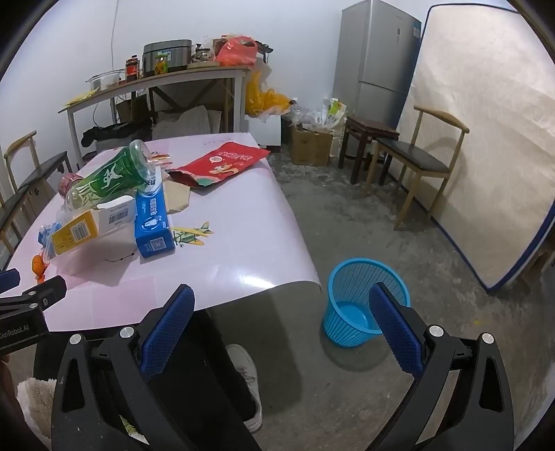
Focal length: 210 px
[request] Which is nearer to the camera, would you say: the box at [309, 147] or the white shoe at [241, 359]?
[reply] the white shoe
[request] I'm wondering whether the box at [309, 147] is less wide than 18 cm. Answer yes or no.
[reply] no
